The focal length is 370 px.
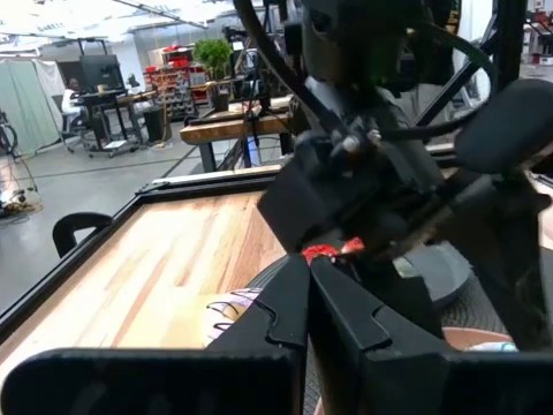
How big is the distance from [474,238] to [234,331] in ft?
0.48

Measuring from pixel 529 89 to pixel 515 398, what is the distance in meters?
0.14

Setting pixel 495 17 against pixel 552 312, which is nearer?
pixel 552 312

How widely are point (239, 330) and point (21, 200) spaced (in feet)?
13.99

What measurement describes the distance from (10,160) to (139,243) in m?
4.56

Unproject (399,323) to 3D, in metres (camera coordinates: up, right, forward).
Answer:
(-0.021, 0.022, 0.066)

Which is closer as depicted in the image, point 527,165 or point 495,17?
point 527,165

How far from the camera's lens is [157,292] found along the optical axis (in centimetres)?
45.8

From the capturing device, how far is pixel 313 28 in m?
0.20

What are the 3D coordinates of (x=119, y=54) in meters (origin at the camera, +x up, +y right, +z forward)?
(1.890, -1.949, 4.616)

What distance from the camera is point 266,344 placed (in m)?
0.06

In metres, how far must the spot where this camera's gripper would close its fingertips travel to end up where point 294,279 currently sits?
0.03

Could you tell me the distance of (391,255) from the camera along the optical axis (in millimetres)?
211

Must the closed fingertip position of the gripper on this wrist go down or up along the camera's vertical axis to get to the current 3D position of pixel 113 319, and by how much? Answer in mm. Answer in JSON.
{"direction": "down", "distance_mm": 106}

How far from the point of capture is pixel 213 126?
1627 millimetres

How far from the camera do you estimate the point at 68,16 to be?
4349 millimetres

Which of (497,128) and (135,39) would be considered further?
(135,39)

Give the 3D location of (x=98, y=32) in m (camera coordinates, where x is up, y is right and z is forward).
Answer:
(2.098, -2.142, 4.476)

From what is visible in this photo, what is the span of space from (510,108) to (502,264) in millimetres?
67

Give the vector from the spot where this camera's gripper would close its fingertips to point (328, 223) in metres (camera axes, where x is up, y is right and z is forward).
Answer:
(0.013, 0.015, 0.072)

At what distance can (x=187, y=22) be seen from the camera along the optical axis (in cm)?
448.8

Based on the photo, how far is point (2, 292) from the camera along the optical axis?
232.0 centimetres

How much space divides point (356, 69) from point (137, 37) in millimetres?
5125

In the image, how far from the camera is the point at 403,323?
66 millimetres

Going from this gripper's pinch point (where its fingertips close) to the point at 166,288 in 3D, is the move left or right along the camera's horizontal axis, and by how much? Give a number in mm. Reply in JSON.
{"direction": "left", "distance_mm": 147}

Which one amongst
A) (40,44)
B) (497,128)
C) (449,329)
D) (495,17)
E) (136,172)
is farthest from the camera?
(40,44)

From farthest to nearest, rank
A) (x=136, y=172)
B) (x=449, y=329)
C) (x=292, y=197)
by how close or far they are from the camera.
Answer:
(x=136, y=172) → (x=449, y=329) → (x=292, y=197)
